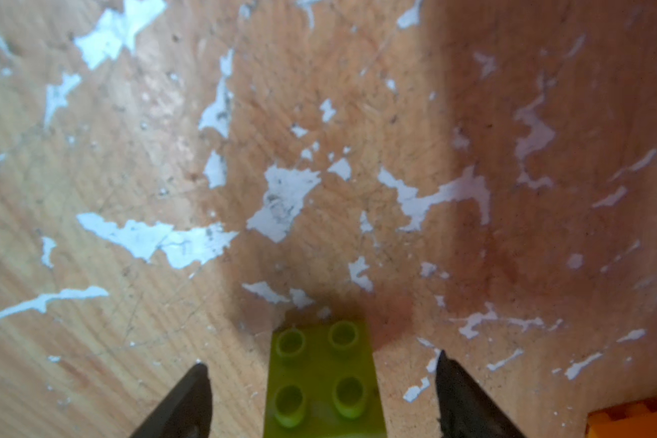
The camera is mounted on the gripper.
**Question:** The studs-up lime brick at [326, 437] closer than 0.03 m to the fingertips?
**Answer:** Yep

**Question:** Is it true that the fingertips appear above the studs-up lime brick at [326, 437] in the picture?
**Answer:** Yep

